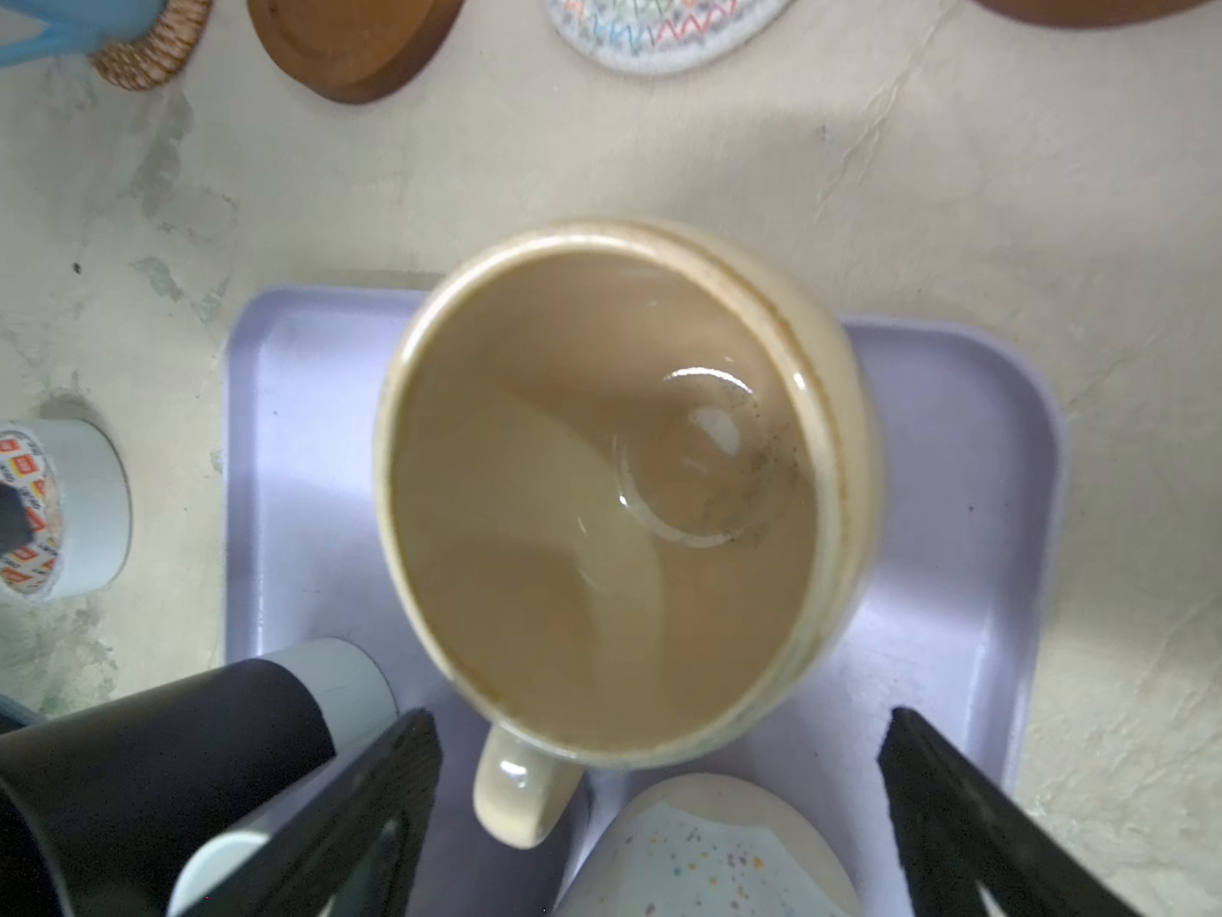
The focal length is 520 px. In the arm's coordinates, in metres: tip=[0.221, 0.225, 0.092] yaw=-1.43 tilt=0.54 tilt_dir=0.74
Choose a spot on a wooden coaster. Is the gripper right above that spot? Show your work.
Wooden coaster: pixel (350, 49)
Going straight down, the gripper lands at: (743, 610)
Error right in the image ≈ -0.151 m
Error up in the image ≈ 0.195 m
Image right, in the arm's axes = (cos(yaw), sin(yaw)) = (cos(-1.43), sin(-1.43)) = (0.140, -0.990)
Image up, in the arm's axes = (-sin(yaw), cos(yaw)) = (0.990, 0.140)
Move = error right × image right + error up × image up = -0.151 × (0.140, -0.990) + 0.195 × (0.990, 0.140) = (0.172, 0.177) m
Target = tip + move = (0.221, 0.225) + (0.172, 0.177) = (0.393, 0.402) m
Distance to move = √(0.172² + 0.177²) = 0.247 m
Lined up (within 0.02 m)? 0.247 ≥ 0.02, so no
